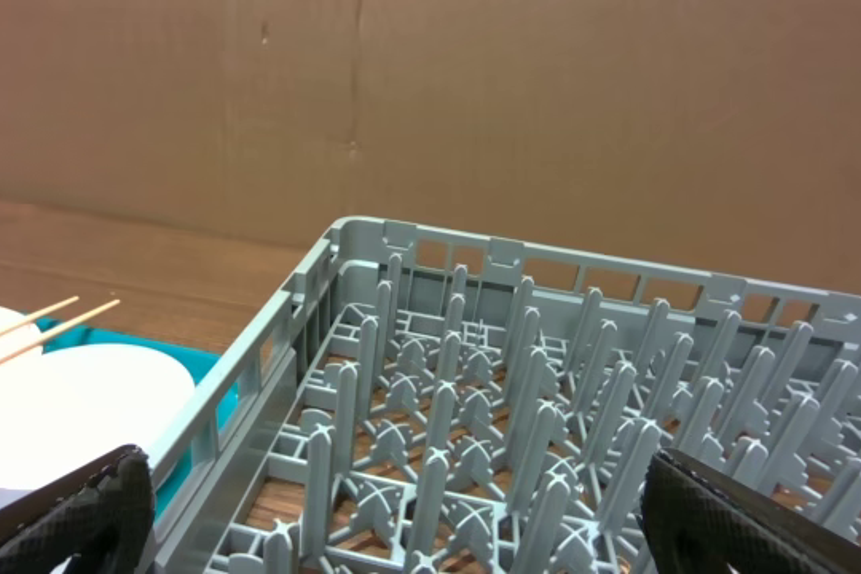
**How far ahead of the fingertips, in the direction they point, is the white bowl at [66, 416] (mm)? Just the number.**
152

**Left/right offset of the white bowl at [66, 416] with respect to the end effector (mm)? Just the number. Count right as positive.**
-181

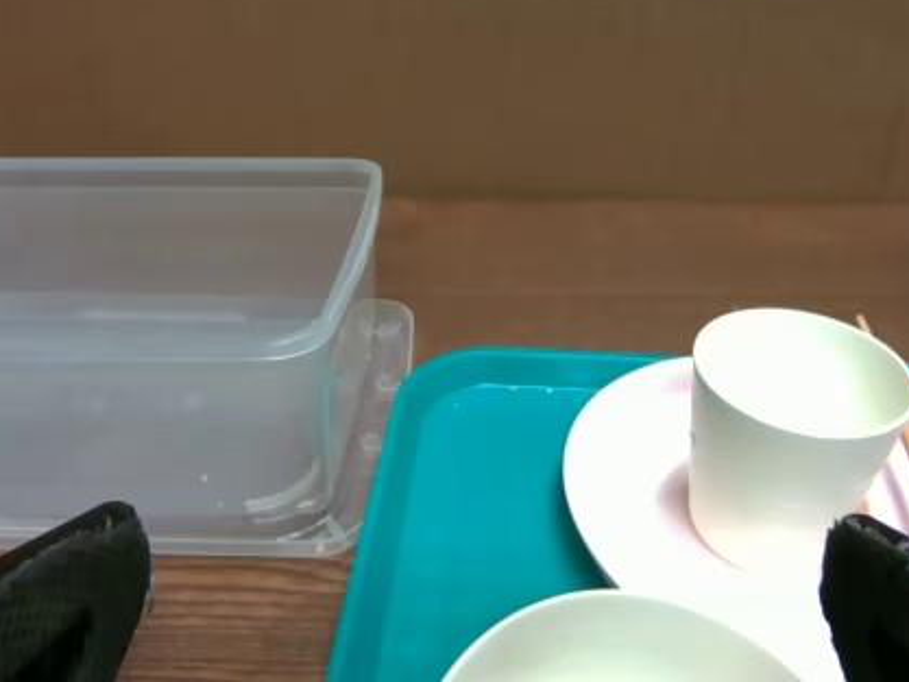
**How far ahead of the fingertips, in the direction they point, is the cup (mm)? Just the number.**
113

**Left/right offset of the cup with respect to the end effector (mm)? Just the number. Positive means right.**
+99

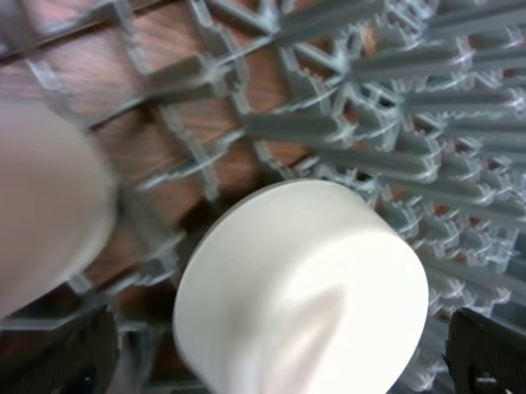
**How far ahead of the fingertips, in the direction they point, is the small white cup at [301, 289] (mm)? Just the number.**
38

**Left/right offset of the small white cup at [301, 289] with respect to the end effector (mm)? Just the number. Count right as positive.**
+8

